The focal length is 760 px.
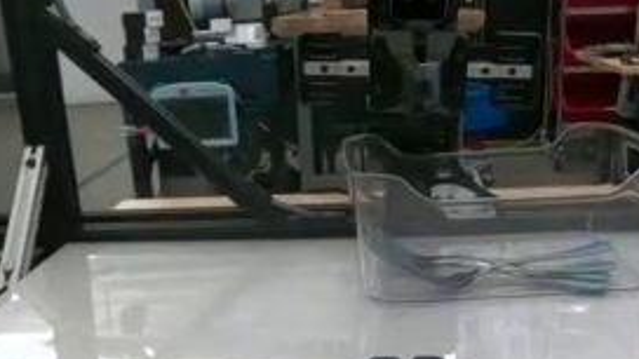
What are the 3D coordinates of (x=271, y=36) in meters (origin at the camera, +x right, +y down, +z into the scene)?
(-0.179, -0.525, 2.891)

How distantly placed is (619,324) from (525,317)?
2.58 inches

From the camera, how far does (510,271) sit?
0.597 m

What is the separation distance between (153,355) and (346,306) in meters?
0.155

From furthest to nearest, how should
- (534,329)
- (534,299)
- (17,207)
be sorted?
(17,207) → (534,299) → (534,329)

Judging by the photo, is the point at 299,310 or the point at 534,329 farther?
the point at 299,310

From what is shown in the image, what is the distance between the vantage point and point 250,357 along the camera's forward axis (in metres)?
0.511

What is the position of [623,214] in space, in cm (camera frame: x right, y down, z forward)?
(23.6, 2.8, 58.3)

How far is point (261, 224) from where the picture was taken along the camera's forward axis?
0.768m

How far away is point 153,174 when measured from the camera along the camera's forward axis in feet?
9.861

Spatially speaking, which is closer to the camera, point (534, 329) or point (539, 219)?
point (534, 329)

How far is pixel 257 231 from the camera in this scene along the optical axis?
76.6 cm

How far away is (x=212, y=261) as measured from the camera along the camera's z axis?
2.315 feet

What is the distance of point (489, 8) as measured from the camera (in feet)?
15.562

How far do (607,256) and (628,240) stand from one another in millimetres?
20

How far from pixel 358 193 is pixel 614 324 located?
0.696 ft

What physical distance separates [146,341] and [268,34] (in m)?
2.432

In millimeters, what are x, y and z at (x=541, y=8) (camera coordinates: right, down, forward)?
(1349, -1029, 4702)

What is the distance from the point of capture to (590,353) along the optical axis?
1.602 ft

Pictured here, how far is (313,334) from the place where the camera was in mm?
539

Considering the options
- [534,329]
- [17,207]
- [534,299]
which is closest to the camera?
[534,329]

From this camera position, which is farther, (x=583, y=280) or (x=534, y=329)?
(x=583, y=280)

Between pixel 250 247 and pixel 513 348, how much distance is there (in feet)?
1.046
